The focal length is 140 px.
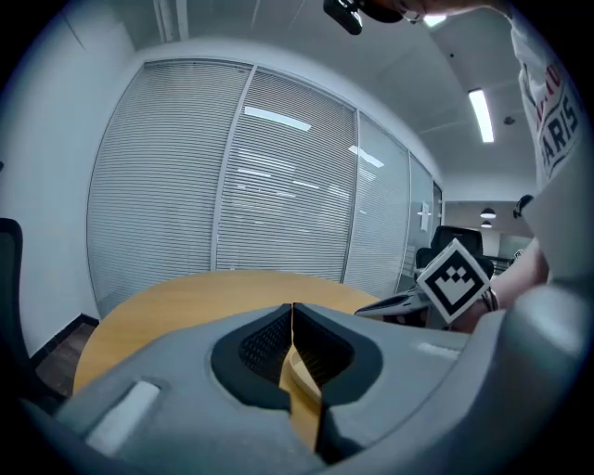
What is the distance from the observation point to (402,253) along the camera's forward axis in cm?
163.4

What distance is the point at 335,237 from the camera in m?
1.165

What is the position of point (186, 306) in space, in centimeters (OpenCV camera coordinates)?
(-35.6, 22.8, 35.4)

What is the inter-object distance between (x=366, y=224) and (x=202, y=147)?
1.480 metres

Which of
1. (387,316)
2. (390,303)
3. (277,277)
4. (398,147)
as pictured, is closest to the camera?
(387,316)

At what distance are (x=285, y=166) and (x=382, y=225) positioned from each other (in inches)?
46.91

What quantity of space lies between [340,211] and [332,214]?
0.280 feet

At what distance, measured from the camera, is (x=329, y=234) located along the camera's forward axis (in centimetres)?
113.6

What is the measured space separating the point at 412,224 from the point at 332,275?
152.4 centimetres

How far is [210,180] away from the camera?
75.8cm

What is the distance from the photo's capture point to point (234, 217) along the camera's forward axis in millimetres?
845

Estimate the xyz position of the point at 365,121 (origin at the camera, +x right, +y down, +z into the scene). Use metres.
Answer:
(0.754, -1.267, 1.189)

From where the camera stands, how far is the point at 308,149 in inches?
38.87

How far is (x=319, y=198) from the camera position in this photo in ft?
3.501

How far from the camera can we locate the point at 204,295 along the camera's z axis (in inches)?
17.66

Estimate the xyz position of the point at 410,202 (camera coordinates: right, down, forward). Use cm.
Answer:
(159.2, -46.6, 161.1)

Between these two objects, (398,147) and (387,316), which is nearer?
(387,316)

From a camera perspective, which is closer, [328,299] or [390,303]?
[390,303]

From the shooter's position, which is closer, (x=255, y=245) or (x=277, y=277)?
(x=277, y=277)

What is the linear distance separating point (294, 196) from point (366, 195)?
0.749 m

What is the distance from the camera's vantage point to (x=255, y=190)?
878 mm

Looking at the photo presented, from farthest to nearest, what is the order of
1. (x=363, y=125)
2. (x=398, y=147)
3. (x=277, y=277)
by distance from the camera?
(x=398, y=147)
(x=363, y=125)
(x=277, y=277)

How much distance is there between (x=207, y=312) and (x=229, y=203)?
65.8 centimetres
